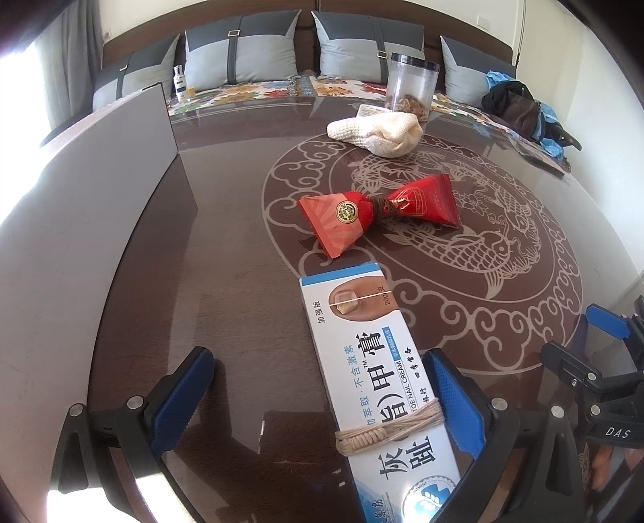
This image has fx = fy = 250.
<question>Distance of the grey upright panel at pixel x=133, y=161 from the lens, in cm?</question>
<answer>15.5 centimeters</answer>
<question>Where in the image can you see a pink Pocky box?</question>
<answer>This photo doesn't show any pink Pocky box.</answer>
<question>Locate a cream knitted pouch and estimate the distance from the camera (cm).</question>
<answer>x=378, y=130, 20.5 centimeters</answer>
<question>How far is the red packet at pixel x=378, y=211 from where the picture was taken, in cm?</question>
<answer>15.5 centimeters</answer>
